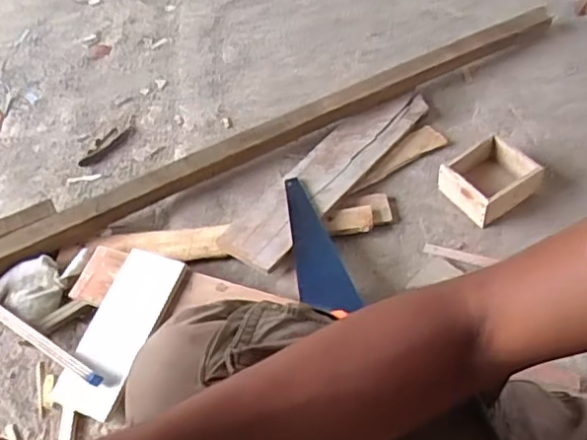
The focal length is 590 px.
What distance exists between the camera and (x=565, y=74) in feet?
4.082

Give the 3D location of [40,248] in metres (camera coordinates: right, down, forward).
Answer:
(-0.441, 0.049, 1.066)

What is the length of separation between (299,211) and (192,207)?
210mm

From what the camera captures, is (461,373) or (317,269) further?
(317,269)

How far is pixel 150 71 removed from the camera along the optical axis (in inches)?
55.80

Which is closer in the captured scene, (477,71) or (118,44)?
(477,71)

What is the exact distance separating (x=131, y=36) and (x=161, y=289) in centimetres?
81.1

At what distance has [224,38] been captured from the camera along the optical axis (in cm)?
144.7

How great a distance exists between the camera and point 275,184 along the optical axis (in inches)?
43.86

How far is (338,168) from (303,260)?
0.212m

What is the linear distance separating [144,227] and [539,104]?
83.3 centimetres

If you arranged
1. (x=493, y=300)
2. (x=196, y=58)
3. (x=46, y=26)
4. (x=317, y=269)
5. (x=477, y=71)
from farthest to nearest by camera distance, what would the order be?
(x=46, y=26)
(x=196, y=58)
(x=477, y=71)
(x=317, y=269)
(x=493, y=300)

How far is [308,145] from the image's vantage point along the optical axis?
1179mm

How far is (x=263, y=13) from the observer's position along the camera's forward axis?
59.34 inches

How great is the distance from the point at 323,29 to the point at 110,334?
886mm

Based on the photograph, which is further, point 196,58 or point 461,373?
point 196,58

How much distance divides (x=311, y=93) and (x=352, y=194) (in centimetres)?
33.5

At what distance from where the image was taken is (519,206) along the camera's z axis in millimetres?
1028

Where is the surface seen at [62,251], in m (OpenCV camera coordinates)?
(-0.412, 0.056, 1.087)

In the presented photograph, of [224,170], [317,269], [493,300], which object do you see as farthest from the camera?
[224,170]

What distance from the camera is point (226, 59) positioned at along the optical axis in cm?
141.2

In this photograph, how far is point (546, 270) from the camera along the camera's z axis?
0.333 meters

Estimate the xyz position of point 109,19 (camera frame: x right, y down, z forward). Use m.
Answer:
(-0.473, -0.516, 1.557)
